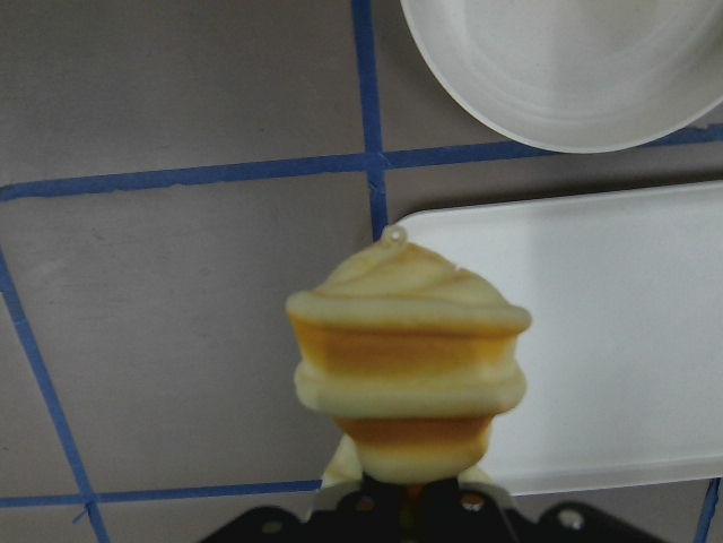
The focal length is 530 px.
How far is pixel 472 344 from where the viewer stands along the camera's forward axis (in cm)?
11.8

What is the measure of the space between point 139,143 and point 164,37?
2.31 inches

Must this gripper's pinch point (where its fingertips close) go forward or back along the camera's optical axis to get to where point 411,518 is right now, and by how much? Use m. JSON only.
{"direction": "back", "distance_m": 0.038}

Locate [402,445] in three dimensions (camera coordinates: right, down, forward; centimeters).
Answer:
(0.9, 4.0, 12.0)

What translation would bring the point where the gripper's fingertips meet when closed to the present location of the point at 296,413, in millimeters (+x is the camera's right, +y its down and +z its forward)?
(-59, 42, 210)

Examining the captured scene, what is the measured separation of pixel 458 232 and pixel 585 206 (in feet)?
0.247

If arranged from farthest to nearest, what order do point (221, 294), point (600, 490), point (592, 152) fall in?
point (600, 490) > point (221, 294) > point (592, 152)

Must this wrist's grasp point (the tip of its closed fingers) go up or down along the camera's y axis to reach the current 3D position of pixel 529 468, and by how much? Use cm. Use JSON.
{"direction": "down", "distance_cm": 8.8}

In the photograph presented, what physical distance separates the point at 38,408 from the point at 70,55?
0.242 meters

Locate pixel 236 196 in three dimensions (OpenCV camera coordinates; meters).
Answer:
(-0.075, -0.044, 0.308)

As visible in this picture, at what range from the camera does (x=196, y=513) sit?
0.409 m

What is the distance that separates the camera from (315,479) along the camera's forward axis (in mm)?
395

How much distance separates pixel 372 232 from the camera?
31.7 centimetres

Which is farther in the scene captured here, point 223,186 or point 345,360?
point 223,186

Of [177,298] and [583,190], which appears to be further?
[177,298]

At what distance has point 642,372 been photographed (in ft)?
1.160

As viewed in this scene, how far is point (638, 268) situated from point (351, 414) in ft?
0.883

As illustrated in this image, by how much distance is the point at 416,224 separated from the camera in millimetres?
311

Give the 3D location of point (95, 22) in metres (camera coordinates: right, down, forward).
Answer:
(-0.139, -0.129, 0.271)

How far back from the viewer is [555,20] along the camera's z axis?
0.877 feet

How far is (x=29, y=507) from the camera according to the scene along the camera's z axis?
408 mm

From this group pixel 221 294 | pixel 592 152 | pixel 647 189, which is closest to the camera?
pixel 592 152

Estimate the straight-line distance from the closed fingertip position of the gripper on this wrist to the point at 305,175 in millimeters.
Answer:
188

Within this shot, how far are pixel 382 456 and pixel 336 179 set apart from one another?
0.681 ft

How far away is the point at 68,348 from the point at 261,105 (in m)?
0.210

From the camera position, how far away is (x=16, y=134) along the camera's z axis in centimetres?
29.4

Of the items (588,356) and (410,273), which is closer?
(410,273)
